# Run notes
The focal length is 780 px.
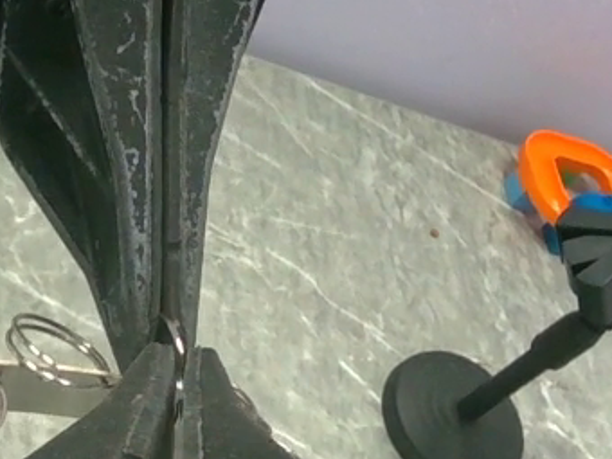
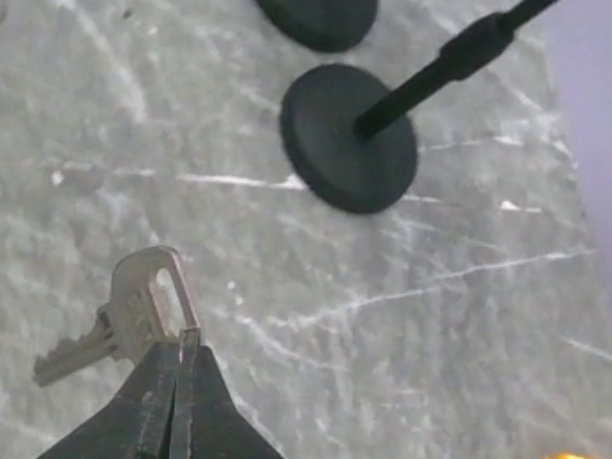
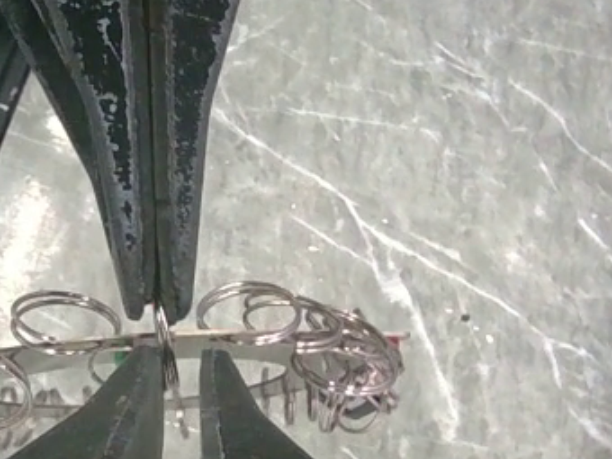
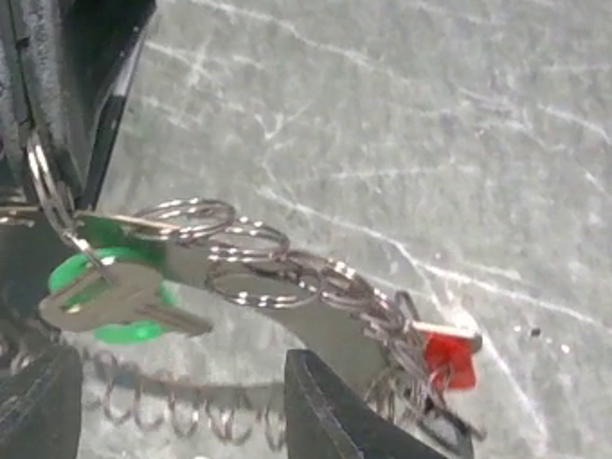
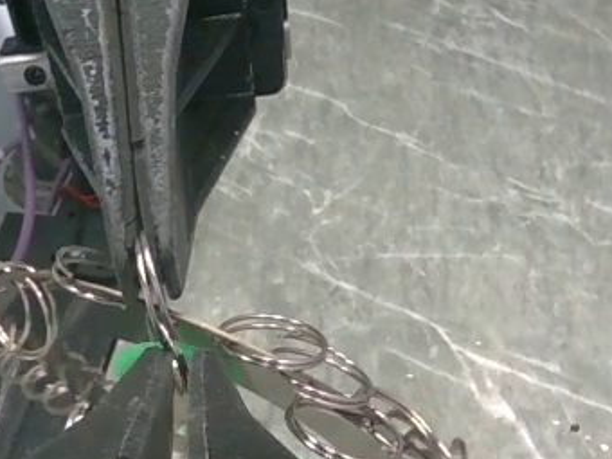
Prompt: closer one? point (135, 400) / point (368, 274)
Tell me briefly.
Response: Point (135, 400), it seems.

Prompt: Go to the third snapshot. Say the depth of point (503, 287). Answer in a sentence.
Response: It's roughly 50 cm from the lens.

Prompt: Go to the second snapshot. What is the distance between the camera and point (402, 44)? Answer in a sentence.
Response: Point (402, 44) sits about 63 cm away.

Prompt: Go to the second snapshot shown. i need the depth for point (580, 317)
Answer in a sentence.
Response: It's roughly 64 cm from the lens.

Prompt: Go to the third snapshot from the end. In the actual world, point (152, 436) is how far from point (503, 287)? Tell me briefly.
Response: Just about 41 cm.

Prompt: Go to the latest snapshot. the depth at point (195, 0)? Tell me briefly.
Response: 19 cm from the camera.

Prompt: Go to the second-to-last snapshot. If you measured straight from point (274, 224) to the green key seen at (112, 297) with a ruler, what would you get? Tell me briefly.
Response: roughly 39 cm

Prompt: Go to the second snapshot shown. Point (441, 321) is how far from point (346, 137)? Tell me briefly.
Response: Close to 14 cm.

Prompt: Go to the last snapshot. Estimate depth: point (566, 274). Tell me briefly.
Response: Looks like 55 cm.

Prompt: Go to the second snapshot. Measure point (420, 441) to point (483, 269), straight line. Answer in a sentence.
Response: I'd say 15 cm.

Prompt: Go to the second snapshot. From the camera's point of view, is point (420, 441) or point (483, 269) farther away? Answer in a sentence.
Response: Point (483, 269) is the farther one.

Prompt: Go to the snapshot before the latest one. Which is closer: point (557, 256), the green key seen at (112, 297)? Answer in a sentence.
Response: The nearer one is the green key seen at (112, 297).

